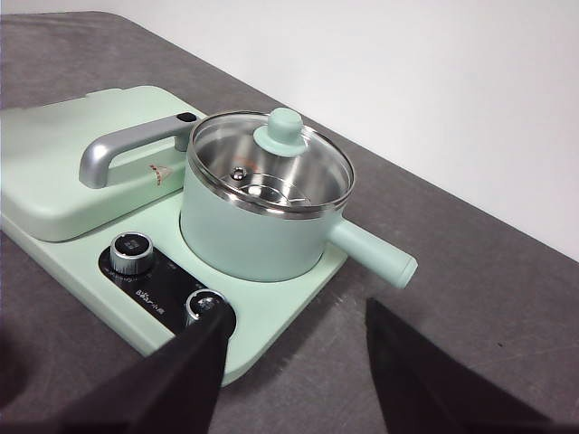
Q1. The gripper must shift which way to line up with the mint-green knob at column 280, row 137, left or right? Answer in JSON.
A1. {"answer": "left"}

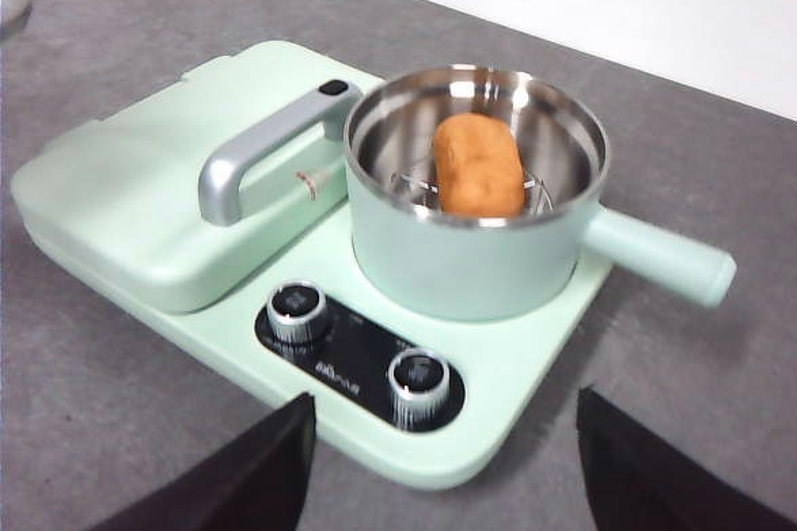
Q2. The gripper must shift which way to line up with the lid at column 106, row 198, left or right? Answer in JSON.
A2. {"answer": "left"}

